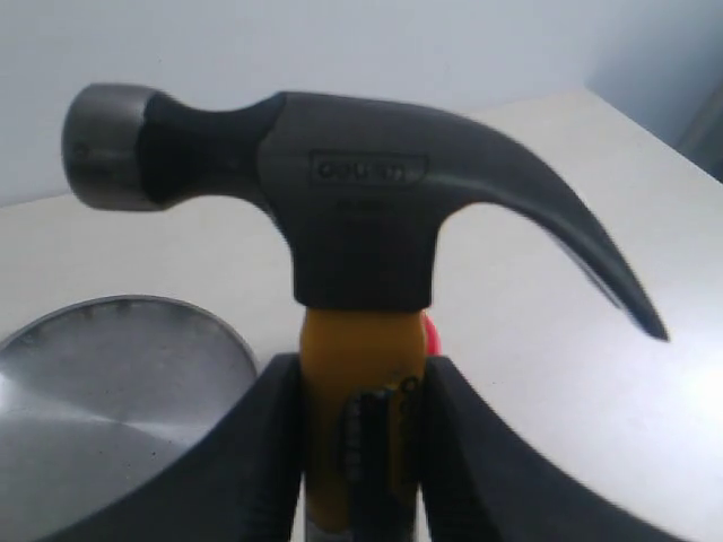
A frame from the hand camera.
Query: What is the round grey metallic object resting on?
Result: A pale, flat surface.
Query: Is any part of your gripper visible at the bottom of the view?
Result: Yes, dark gripper fingers show at the bottom.
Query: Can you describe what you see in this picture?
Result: A claw hammer with a dark head and an orange and black handle is held up by the dark gripper, with a round grey metallic object on a pale surface behind it.
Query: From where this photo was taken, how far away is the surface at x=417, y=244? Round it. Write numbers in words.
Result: ten centimetres
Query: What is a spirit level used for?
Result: A spirit level is used to check whether a surface is perfectly horizontal or vertical.
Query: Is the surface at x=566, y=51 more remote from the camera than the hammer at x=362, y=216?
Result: yes
